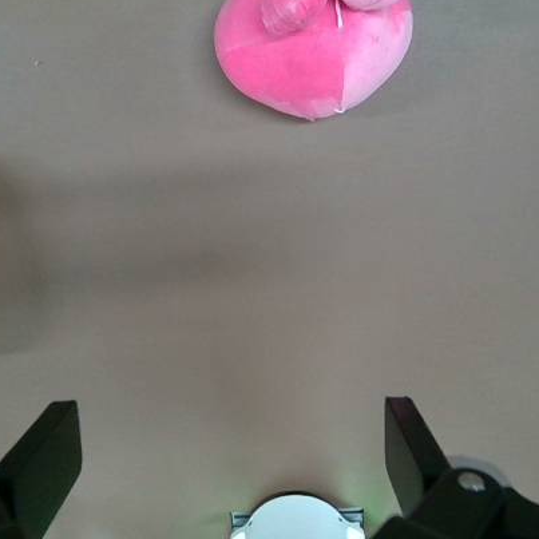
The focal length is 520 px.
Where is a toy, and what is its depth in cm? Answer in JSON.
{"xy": [312, 34], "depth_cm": 42.0}
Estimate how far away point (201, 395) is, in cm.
68.1
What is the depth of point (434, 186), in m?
0.596
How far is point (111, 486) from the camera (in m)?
0.726
